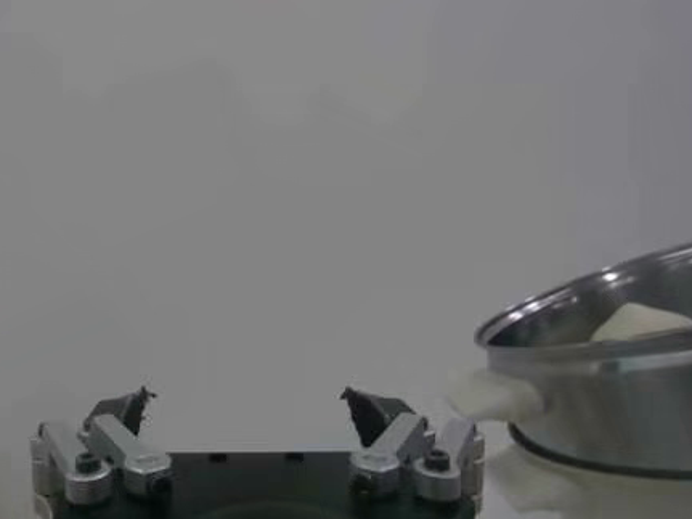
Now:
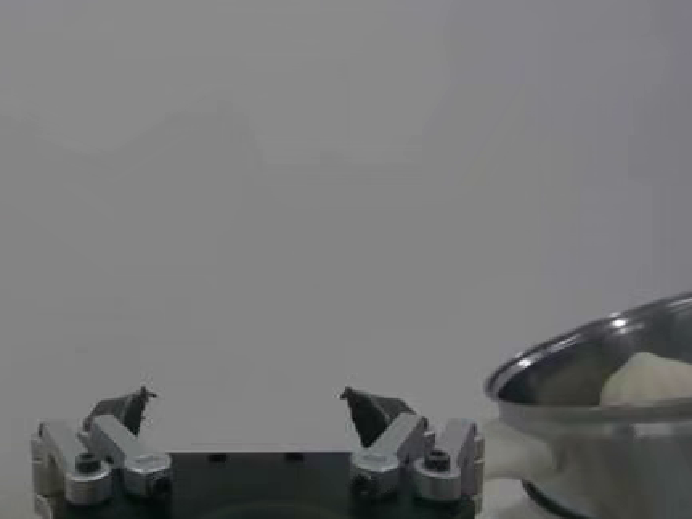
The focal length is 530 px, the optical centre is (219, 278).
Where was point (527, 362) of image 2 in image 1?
[518, 315]
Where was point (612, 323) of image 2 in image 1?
[603, 277]
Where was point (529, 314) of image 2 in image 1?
[519, 275]
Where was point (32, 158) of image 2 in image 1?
[20, 117]
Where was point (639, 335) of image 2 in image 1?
[629, 289]
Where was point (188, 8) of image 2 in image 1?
out of view
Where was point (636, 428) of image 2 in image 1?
[621, 362]
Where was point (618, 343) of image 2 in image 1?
[608, 297]
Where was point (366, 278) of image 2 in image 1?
[358, 239]
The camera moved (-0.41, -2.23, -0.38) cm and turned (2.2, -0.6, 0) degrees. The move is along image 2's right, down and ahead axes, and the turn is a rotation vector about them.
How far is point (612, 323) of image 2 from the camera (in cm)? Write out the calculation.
Match in image 1: (603, 277)
Lens distortion: small
Corrected for the turn = (603, 277) rotated by (-2.2, 0.6, 0) degrees = (612, 297)
Shift in y = 297 − 323 = -26 px
Pixels from centre = 297 − 278 = 19 px
Depth = (focal length × move down − pixels from centre × move ahead) ÷ shift = (530 × (-2.23) − 19 × (-0.38)) ÷ (-26) = (-1181.9 − (-7.22)) ÷ (-26) = -1174.68 ÷ (-26) = 45.2 cm
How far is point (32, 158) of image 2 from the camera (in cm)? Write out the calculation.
Match in image 1: (20, 117)
Lens distortion: small
Corrected for the turn = (20, 117) rotated by (-2.2, 0.6, 0) degrees = (28, 140)
Shift in y = 140 − 158 = -18 px
Pixels from centre = 140 − 278 = -138 px
Depth = (focal length × move down − pixels from centre × move ahead) ÷ shift = (530 × (-2.23) − (-138) × (-0.38)) ÷ (-18) = (-1181.9 − 52.44) ÷ (-18) = -1234.34 ÷ (-18) = 68.6 cm
